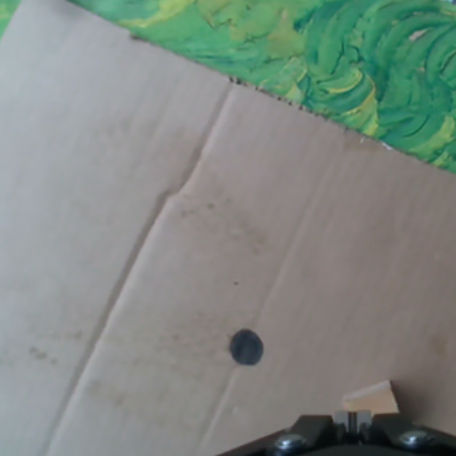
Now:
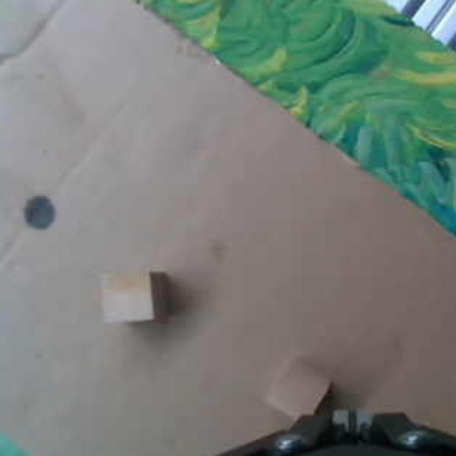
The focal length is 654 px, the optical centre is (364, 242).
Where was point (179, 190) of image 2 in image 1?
[382, 291]
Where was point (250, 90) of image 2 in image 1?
[428, 169]
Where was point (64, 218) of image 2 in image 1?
[273, 347]
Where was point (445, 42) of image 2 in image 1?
out of view
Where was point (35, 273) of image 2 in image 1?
[255, 413]
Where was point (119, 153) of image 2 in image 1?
[311, 266]
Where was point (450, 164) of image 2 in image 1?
out of view
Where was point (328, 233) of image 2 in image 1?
out of view
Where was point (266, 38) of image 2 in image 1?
[430, 110]
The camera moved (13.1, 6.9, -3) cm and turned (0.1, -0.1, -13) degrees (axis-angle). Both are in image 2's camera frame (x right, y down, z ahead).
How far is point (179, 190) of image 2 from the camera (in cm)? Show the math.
In image 1: (382, 291)
Lens distortion: small
With the camera's turn undone = (382, 291) rotated by (-0.1, 0.1, 13) degrees = (372, 295)
Disparity in x = 372 - 179 = 193 px
Pixels from centre = 372 - 364 = 8 px
Depth = (focal length * move right - pixels from centre * move ahead) / disparity = (654 * 13.1 - 8 * (-3)) / 193 = (8567.4 - (-24)) / 193 = 8591.4 / 193 = 44.5 cm
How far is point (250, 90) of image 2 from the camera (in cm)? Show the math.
In image 1: (428, 169)
Lens distortion: small
With the camera's turn undone = (428, 169) rotated by (-0.1, 0.1, 13) degrees = (444, 187)
Disparity in x = 444 - 250 = 194 px
Pixels from centre = 444 - 364 = 80 px
Depth = (focal length * move right - pixels from centre * move ahead) / disparity = (654 * 13.1 - 80 * (-3)) / 194 = (8567.4 - (-240)) / 194 = 8807.4 / 194 = 45.4 cm
